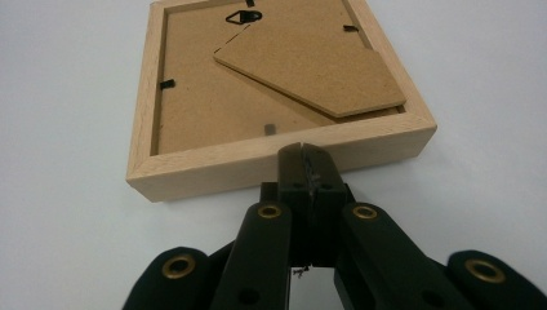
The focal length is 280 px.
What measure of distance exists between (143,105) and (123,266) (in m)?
0.10

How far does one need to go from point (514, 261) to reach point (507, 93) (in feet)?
0.42

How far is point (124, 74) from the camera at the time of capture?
0.25 meters

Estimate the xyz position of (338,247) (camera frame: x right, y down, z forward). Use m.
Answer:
(0.018, 0.026, 0.078)

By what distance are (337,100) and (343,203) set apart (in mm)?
103

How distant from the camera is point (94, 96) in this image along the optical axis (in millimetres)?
240

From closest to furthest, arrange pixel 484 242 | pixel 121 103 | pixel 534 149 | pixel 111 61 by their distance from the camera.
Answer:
pixel 484 242 < pixel 534 149 < pixel 121 103 < pixel 111 61

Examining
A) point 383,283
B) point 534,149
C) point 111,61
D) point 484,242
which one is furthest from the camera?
point 111,61

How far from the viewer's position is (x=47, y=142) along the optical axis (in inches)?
8.53

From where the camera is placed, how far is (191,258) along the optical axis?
60mm

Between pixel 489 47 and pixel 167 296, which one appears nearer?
pixel 167 296

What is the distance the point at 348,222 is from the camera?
6.8cm

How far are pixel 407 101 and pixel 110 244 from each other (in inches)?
7.75

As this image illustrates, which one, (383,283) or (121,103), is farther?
(121,103)

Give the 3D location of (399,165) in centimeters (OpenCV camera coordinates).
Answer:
(8.2, 0.7, 18.2)

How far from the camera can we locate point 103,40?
0.28 metres

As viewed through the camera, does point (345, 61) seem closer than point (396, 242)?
No

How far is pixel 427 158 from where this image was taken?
18.4 cm

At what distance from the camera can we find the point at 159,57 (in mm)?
206

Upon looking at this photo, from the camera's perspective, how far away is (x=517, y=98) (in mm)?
205

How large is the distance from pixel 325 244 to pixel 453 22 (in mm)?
275

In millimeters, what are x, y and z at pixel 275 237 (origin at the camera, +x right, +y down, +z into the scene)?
(1, 18, 62)

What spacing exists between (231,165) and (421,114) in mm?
105
